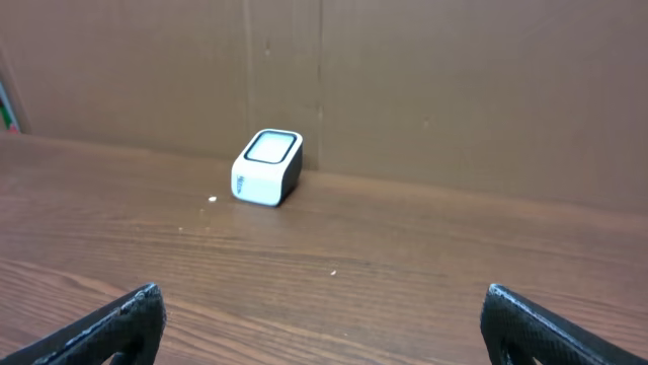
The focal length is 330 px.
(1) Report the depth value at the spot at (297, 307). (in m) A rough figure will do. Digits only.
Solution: 0.34
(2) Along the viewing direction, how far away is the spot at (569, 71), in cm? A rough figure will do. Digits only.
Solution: 49
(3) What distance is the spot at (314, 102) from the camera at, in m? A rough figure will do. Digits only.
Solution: 0.62
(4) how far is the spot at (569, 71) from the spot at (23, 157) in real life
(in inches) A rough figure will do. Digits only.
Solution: 41
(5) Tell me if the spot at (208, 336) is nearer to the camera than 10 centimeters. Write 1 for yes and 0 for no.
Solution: 0
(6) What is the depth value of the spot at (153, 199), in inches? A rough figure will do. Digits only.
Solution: 21
